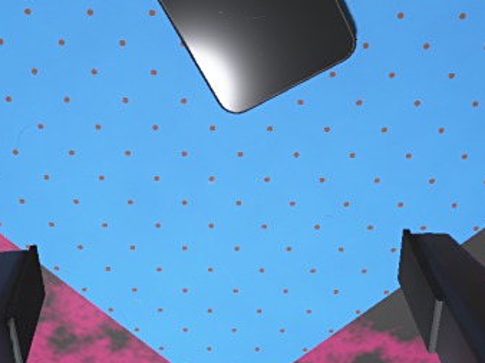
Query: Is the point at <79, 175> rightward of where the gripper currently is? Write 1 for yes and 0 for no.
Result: 0
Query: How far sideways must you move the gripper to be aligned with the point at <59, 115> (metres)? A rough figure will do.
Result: 0.07 m to the left.
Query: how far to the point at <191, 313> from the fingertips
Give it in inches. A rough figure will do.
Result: About 14 in.
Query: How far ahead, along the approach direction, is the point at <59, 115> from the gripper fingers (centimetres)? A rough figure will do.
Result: The point at <59, 115> is 28 cm ahead.
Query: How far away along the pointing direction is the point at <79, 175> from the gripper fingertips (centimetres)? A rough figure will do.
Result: About 28 cm along the axis.
